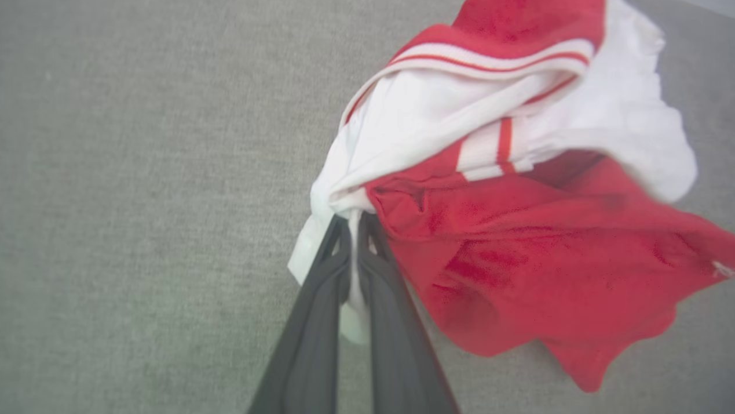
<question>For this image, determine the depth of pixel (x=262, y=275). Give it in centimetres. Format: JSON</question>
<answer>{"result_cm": 14.0}</answer>
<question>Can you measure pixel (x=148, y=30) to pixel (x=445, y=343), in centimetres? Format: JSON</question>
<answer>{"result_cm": 26.0}</answer>
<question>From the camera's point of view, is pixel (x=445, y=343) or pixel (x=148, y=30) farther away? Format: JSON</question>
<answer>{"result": "pixel (x=148, y=30)"}</answer>
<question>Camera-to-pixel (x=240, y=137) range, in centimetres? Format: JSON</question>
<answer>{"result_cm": 15.6}</answer>
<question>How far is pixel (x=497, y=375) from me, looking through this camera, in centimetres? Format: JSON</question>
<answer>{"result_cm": 14.7}</answer>
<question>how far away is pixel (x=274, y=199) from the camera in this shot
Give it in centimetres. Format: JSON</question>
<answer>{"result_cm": 14.9}</answer>
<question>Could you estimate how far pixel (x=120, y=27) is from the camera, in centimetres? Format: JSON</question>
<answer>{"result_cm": 17.1}</answer>
